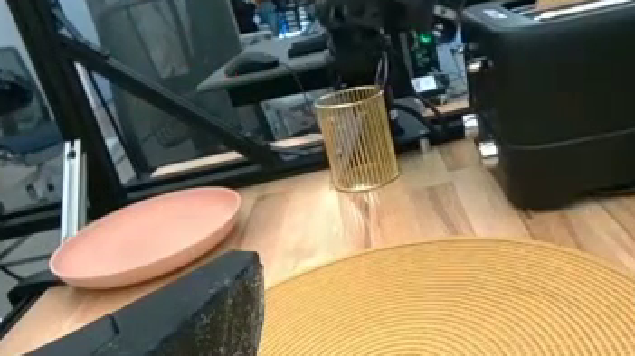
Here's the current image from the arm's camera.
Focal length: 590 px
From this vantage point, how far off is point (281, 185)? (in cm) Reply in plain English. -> 75.7 cm, roughly.
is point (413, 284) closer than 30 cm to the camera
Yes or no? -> no
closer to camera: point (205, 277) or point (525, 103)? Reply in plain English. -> The nearer one is point (205, 277).
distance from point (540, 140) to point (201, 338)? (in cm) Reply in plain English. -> roughly 44.9 cm
